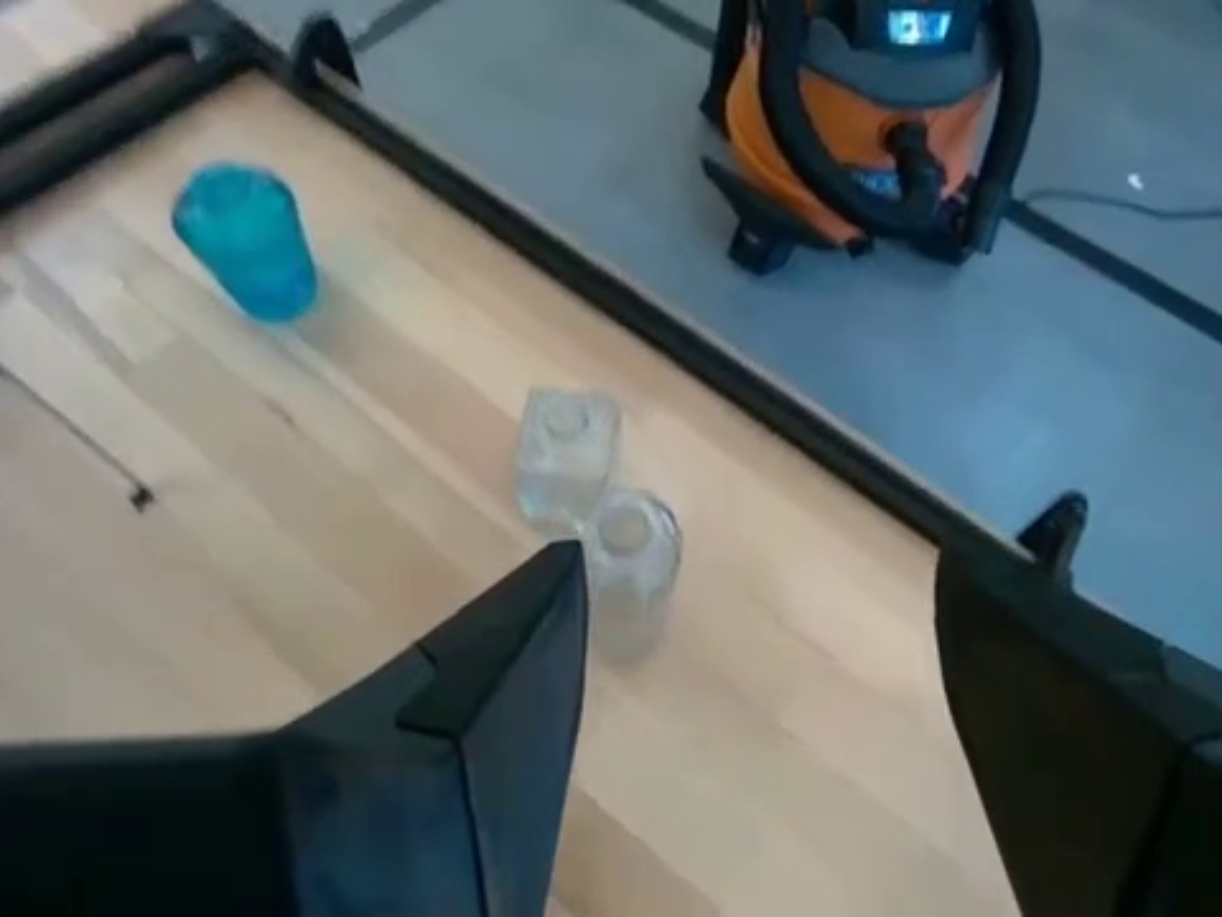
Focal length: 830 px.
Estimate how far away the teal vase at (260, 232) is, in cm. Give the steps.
Physical size ≈ 6.8 cm
Opposite edges: (212, 274), (297, 201)
Size in the image = √((297 − 212)² + (274 − 201)²) = 112 px
Distance = focal length × physical size / size in the image = 830 × 6.8 / 112 = 50.4 cm
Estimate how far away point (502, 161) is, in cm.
173.0
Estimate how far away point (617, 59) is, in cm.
190.5
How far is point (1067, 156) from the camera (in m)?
1.913
